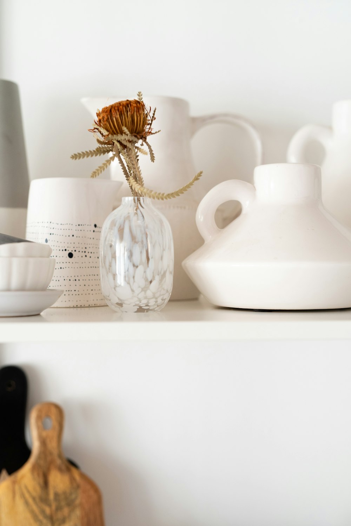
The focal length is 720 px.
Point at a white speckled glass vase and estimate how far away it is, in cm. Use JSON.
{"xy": [136, 257], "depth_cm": 75.1}
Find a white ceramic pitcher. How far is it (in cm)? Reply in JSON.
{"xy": [176, 171], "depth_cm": 86.6}
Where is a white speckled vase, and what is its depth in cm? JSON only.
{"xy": [72, 232], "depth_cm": 80.0}
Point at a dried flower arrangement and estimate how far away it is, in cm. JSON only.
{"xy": [124, 144], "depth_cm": 74.5}
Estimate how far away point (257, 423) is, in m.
0.969
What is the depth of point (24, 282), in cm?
71.6
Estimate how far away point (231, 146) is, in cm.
97.5
